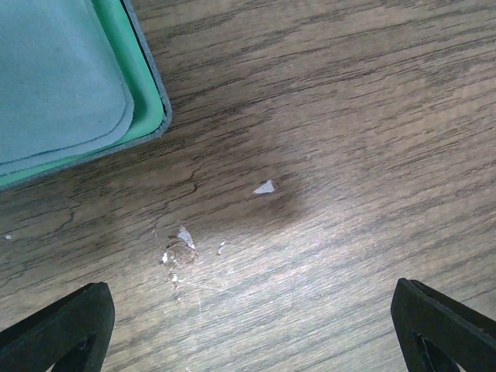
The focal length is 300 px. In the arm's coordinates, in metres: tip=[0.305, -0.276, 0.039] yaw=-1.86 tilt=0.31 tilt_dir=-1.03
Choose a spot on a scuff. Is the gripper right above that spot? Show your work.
Scuff: pixel (180, 247)
Going straight down, the gripper lands at: (236, 258)
Gap right in the picture: about -0.022 m
Gap up in the picture: about 0.007 m
Picture right, in the arm's axes = (cos(yaw), sin(yaw)) = (cos(-1.86), sin(-1.86)) = (-0.285, -0.958)
Picture up, in the arm's axes = (-sin(yaw), cos(yaw)) = (0.958, -0.285)
Move = gap right * picture right + gap up * picture up = -0.022 * (-0.285, -0.958) + 0.007 * (0.958, -0.285) = (0.013, 0.019) m
New position = tip + move = (0.305, -0.276) + (0.013, 0.019) = (0.318, -0.257) m
Length of the move = sqrt(0.013^2 + 0.019^2) = 0.023 m
Lined up (within 0.02 m)? 0.023 >= 0.02, so no
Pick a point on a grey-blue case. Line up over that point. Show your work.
Grey-blue case: pixel (147, 85)
Going straight down, the gripper lands at: (236, 258)
Gap right in the picture: about -0.028 m
Gap up in the picture: about 0.065 m
Picture right, in the arm's axes = (cos(yaw), sin(yaw)) = (cos(-1.86), sin(-1.86)) = (-0.285, -0.958)
Picture up, in the arm's axes = (-sin(yaw), cos(yaw)) = (0.958, -0.285)
Move = gap right * picture right + gap up * picture up = -0.028 * (-0.285, -0.958) + 0.065 * (0.958, -0.285) = (0.070, 0.008) m
New position = tip + move = (0.305, -0.276) + (0.070, 0.008) = (0.375, -0.268) m
Length of the move = sqrt(0.070^2 + 0.008^2) = 0.070 m
Lined up before moving (within 0.02 m)? 0.070 >= 0.02, so no
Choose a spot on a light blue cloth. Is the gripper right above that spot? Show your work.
Light blue cloth: pixel (53, 78)
Going straight down, the gripper lands at: (236, 258)
Gap right in the picture: about -0.058 m
Gap up in the picture: about 0.068 m
Picture right, in the arm's axes = (cos(yaw), sin(yaw)) = (cos(-1.86), sin(-1.86)) = (-0.285, -0.958)
Picture up, in the arm's axes = (-sin(yaw), cos(yaw)) = (0.958, -0.285)
Move = gap right * picture right + gap up * picture up = -0.058 * (-0.285, -0.958) + 0.068 * (0.958, -0.285) = (0.082, 0.036) m
New position = tip + move = (0.305, -0.276) + (0.082, 0.036) = (0.387, -0.240) m
Length of the move = sqrt(0.082^2 + 0.036^2) = 0.090 m
Lined up (within 0.02 m)? 0.090 >= 0.02, so no
